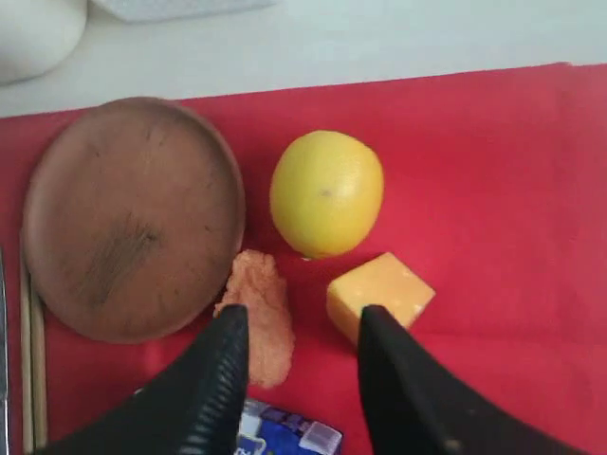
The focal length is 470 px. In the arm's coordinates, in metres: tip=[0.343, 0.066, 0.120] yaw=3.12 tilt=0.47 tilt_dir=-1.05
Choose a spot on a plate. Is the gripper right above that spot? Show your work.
Plate: pixel (128, 218)
Going straight down, the gripper lands at: (350, 297)
Offset right in the image ≈ -0.146 m
Offset up in the image ≈ 0.034 m
Image right, in the arm's axes = (cos(yaw), sin(yaw)) = (cos(3.12), sin(3.12)) = (-1.000, 0.022)
Image up, in the arm's axes = (-sin(yaw), cos(yaw)) = (-0.022, -1.000)
Move = offset right * image right + offset up * image up = -0.146 * (-1.000, 0.022) + 0.034 * (-0.022, -1.000) = (0.145, -0.037) m
New position = tip + move = (0.343, 0.066) + (0.145, -0.037) = (0.488, 0.029) m
Distance to move = sqrt(0.145^2 + (-0.037)^2) = 0.150 m
Lined up (within 0.02 m)? 0.150 >= 0.02, so no
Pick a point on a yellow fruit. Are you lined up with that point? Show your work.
Yellow fruit: pixel (328, 193)
Going straight down, the gripper lands at: (350, 297)
Offset right in the image ≈ -0.011 m
Offset up in the image ≈ 0.045 m
Image right, in the arm's axes = (cos(yaw), sin(yaw)) = (cos(3.12), sin(3.12)) = (-1.000, 0.022)
Image up, in the arm's axes = (-sin(yaw), cos(yaw)) = (-0.022, -1.000)
Move = offset right * image right + offset up * image up = -0.011 * (-1.000, 0.022) + 0.045 * (-0.022, -1.000) = (0.010, -0.045) m
New position = tip + move = (0.343, 0.066) + (0.010, -0.045) = (0.353, 0.021) m
Distance to move = sqrt(0.010^2 + (-0.045)^2) = 0.046 m
Lined up (within 0.02 m)? 0.046 >= 0.02, so no
